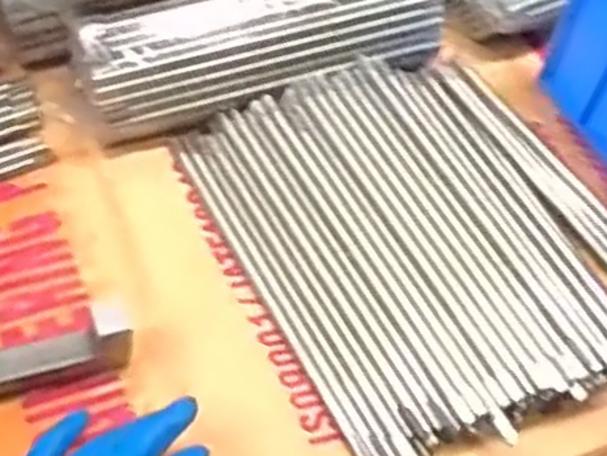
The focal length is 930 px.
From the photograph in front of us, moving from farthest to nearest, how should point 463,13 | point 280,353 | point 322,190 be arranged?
1. point 463,13
2. point 322,190
3. point 280,353

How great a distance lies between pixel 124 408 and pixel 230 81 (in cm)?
22.2

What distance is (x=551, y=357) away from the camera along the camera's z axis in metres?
0.529

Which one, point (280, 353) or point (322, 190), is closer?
point (280, 353)

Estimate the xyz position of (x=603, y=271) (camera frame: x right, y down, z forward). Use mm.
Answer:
(178, 28, 604)

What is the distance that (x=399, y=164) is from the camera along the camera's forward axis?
1.969ft

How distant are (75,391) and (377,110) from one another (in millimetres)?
263

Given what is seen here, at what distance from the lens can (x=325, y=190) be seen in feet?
1.913

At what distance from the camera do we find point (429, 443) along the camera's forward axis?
510 millimetres

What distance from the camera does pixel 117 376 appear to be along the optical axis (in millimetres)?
502

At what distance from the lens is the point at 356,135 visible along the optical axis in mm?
599

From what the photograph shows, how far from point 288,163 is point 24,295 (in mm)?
184

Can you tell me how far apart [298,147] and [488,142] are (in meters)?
0.130

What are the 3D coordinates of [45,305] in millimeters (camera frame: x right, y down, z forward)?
(-148, 45, 517)

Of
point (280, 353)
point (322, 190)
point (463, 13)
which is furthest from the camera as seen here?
point (463, 13)

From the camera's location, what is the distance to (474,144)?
631 millimetres

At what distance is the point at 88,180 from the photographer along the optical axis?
0.571m

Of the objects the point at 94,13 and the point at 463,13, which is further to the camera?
the point at 463,13

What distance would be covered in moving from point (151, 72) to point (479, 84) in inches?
9.12

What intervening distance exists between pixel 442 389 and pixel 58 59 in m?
0.324

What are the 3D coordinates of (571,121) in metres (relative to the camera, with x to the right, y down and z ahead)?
(0.174, -0.070, 0.668)

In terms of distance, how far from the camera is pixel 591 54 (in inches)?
24.76
